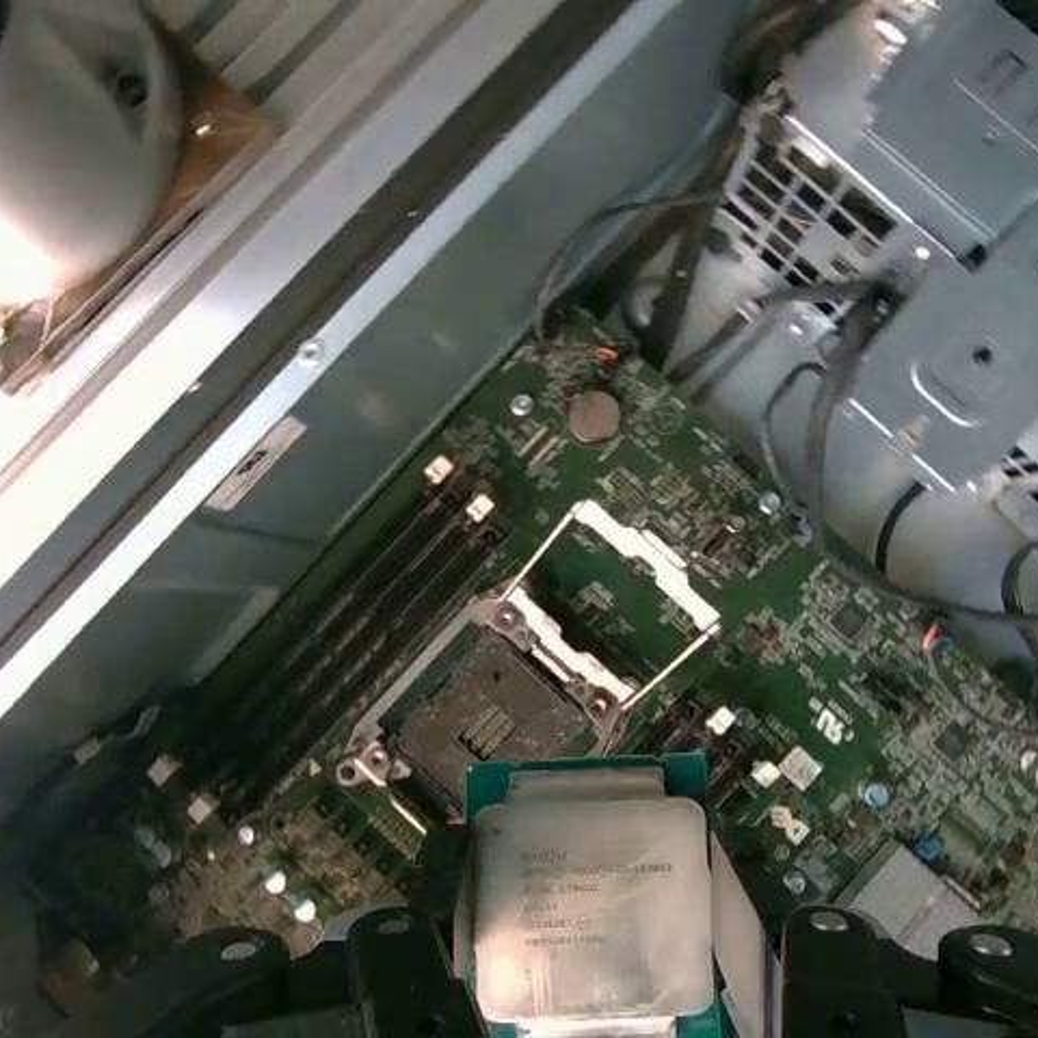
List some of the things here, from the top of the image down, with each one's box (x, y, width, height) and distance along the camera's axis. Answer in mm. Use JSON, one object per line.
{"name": "black cable", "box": [575, 110, 167, 204], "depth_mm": 348}
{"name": "black cable", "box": [640, 119, 106, 251], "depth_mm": 340}
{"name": "black cable", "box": [532, 190, 190, 158], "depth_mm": 296}
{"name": "black cable", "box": [666, 279, 210, 119], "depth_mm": 344}
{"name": "black RAM slot", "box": [182, 480, 289, 307], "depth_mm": 323}
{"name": "black RAM slot", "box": [216, 525, 255, 262], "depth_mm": 323}
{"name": "black RAM slot", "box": [240, 536, 251, 275], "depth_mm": 322}

